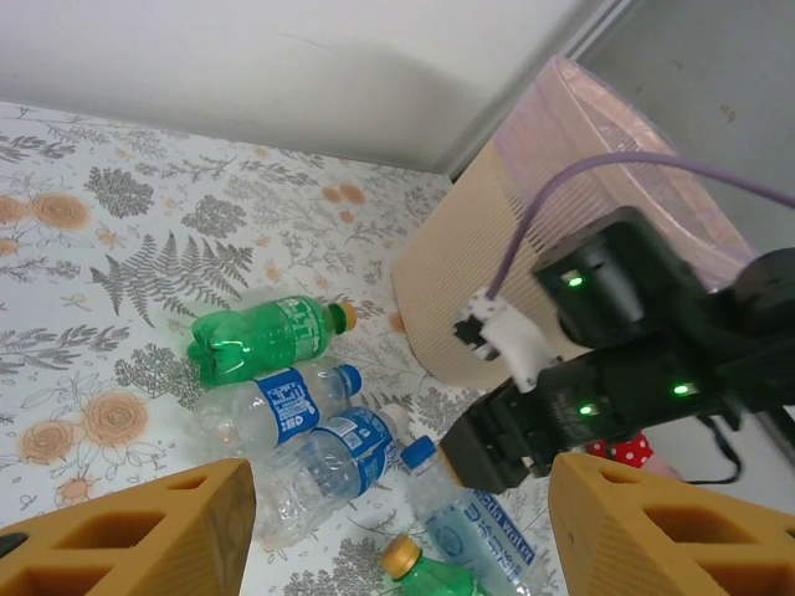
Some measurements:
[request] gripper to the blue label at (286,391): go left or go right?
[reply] left
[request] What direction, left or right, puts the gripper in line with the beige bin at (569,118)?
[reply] right
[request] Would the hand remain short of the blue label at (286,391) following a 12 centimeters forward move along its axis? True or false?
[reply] true
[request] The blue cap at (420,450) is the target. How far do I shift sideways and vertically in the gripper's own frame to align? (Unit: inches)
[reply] 0.8 to the right, then 9.7 down
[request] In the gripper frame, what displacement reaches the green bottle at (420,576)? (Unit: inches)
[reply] 0.7 to the right, then 11.0 down, then 6.9 forward
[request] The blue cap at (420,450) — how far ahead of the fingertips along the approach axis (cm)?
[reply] 27.6
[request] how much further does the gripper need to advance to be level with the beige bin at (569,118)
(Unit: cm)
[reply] 35.9
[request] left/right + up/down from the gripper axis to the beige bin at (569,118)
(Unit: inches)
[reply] 5.5 to the right, then 1.3 up
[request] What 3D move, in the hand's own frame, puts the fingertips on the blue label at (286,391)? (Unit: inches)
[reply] 3.4 to the left, then 6.2 down, then 9.5 forward
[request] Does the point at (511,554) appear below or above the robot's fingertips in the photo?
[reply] below
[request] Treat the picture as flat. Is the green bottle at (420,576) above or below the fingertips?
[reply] below
